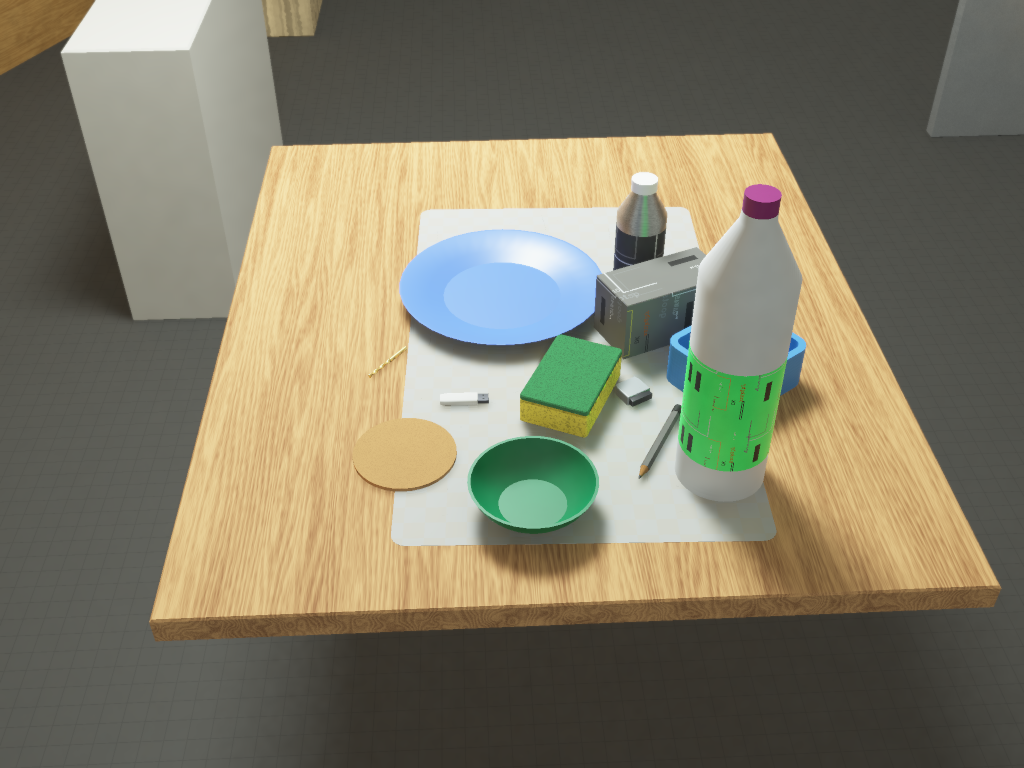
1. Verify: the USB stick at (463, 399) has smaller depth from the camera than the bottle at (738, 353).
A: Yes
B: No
B
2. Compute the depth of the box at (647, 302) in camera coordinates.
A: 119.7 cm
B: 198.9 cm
A
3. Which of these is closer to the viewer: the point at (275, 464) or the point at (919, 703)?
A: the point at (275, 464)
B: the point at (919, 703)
A
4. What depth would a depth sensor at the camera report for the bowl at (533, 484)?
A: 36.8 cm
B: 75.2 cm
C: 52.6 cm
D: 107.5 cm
D
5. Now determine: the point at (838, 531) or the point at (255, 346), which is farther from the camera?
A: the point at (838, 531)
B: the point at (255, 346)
B
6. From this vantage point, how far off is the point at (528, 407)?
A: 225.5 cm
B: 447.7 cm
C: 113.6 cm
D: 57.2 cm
C
